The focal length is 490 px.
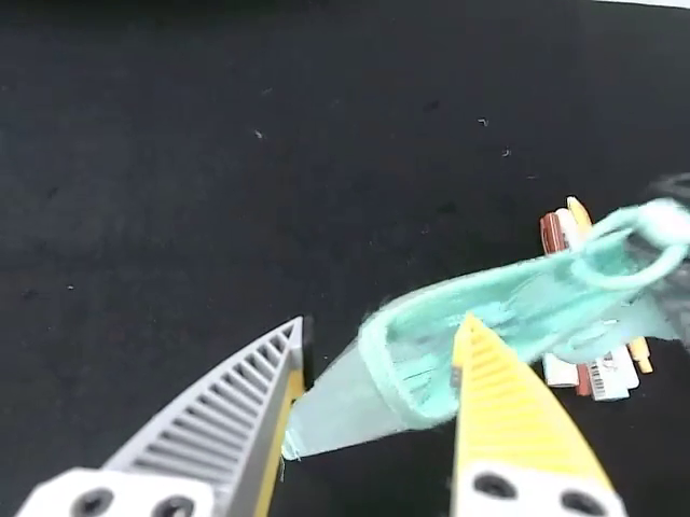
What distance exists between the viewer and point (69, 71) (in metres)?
0.363

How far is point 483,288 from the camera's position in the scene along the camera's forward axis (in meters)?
0.138

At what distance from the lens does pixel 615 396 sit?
0.334 meters

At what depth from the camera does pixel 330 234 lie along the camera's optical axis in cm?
35.2

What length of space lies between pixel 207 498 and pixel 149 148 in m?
0.322

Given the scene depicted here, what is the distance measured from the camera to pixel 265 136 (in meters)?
0.369

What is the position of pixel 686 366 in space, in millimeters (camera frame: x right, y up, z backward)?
(256, -83, -355)

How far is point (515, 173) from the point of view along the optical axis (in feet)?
1.290

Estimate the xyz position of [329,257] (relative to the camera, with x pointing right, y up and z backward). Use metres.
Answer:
(-0.003, -0.004, -0.346)

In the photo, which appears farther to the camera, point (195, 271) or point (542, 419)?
point (195, 271)

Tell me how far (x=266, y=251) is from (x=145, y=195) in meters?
0.093

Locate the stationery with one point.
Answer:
[592, 369]

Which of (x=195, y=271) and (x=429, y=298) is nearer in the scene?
(x=429, y=298)

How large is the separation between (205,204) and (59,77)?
146 millimetres

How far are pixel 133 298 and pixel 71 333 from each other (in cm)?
4.1

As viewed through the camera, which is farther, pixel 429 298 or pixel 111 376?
pixel 111 376

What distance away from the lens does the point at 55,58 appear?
1.197 feet

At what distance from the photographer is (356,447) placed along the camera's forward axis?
0.307 metres
